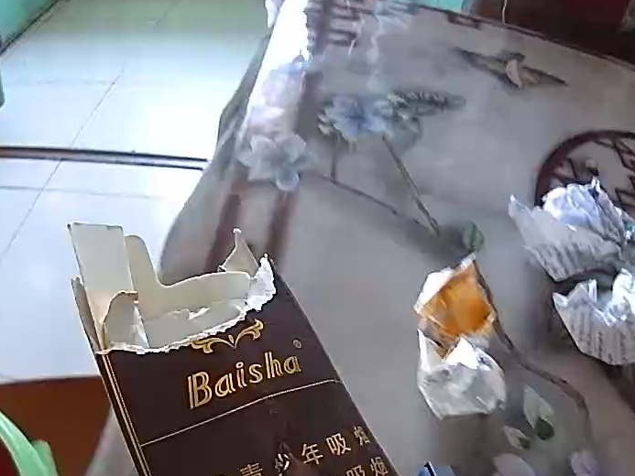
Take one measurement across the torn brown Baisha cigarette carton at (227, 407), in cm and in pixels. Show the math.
True span: about 4.4 cm
Endpoints: (129, 447), (333, 366)
Apparent span = sqrt((333 - 129)^2 + (447 - 366)^2) = 219 px
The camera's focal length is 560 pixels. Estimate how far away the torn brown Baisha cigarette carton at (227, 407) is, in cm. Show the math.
Distance from the camera = focal length * true span / apparent span = 560 * 4.4 / 219 = 11.3 cm
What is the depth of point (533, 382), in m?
0.302
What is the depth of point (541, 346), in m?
0.317
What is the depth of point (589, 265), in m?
0.346
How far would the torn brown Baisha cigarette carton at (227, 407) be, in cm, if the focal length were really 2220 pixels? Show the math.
Distance from the camera = focal length * true span / apparent span = 2220 * 4.4 / 219 = 44.6 cm
